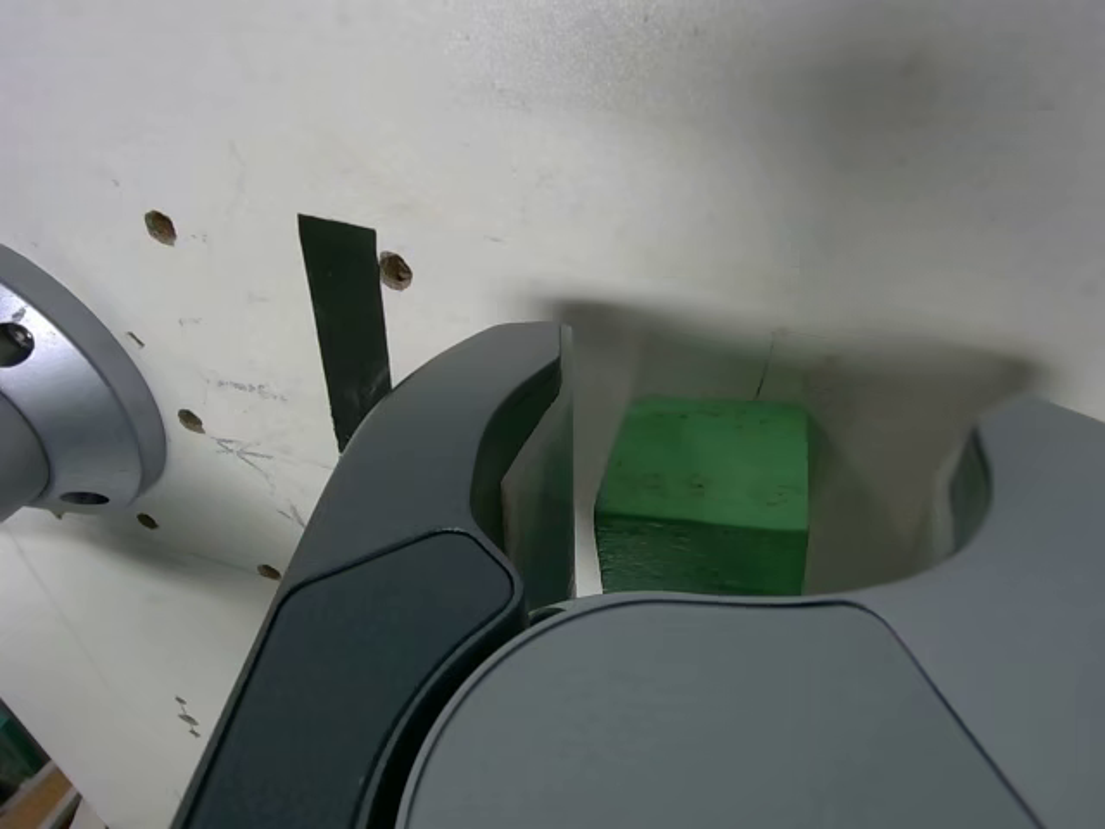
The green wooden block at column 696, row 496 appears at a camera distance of 126 millimeters.
